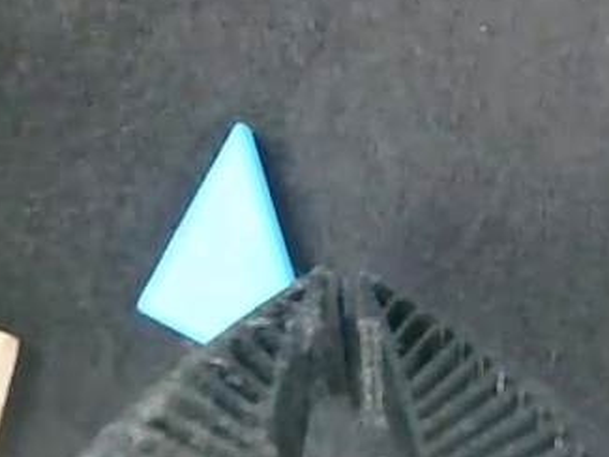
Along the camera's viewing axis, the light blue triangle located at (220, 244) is 14.4 cm out.
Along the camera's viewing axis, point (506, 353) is 14.8 cm out.
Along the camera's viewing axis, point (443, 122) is 14.8 cm out.
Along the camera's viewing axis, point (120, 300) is 15.1 cm out.
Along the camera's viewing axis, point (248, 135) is 14.5 cm out.
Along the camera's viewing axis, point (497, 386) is 10.0 cm out.
